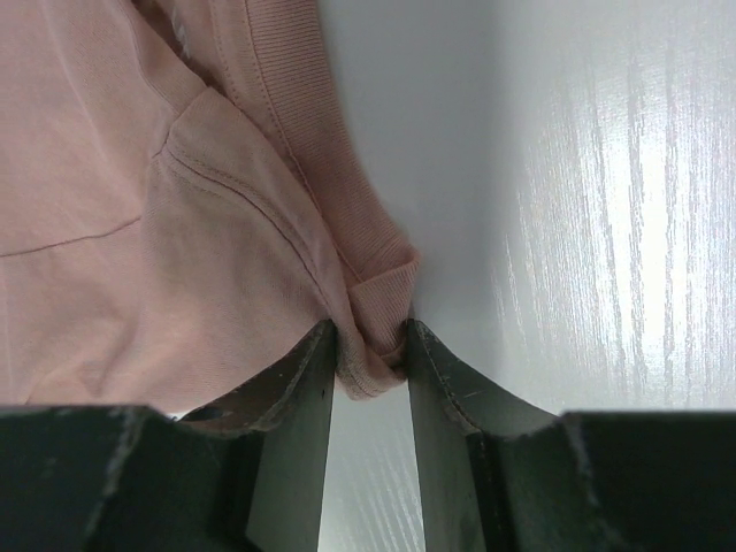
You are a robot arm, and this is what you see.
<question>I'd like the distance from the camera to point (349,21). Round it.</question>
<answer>13 cm.</answer>
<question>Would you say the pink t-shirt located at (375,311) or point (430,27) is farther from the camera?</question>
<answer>The pink t-shirt located at (375,311).</answer>
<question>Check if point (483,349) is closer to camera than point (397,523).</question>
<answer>Yes.</answer>
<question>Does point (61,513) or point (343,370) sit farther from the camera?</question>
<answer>Point (343,370).</answer>
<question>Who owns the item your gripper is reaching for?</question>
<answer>I can't tell from the photo.</answer>
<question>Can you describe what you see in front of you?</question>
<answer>My two dark gripper fingers are at a folded edge of a pink garment lying on a smooth, shiny, pale surface.</answer>
